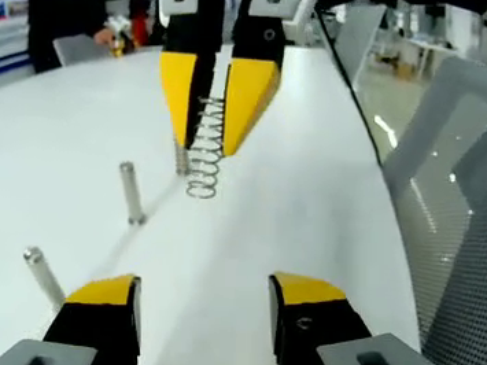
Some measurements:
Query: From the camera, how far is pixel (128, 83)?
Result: Approximately 70.4 cm.
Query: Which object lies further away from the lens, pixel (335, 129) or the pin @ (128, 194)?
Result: Pixel (335, 129).
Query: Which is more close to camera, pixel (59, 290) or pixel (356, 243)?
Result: Pixel (59, 290).
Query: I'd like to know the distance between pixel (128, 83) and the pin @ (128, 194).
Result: Approximately 59.6 cm.
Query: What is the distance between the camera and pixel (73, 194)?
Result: Approximately 26.9 cm.
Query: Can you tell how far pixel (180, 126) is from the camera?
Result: Approximately 13.8 cm.
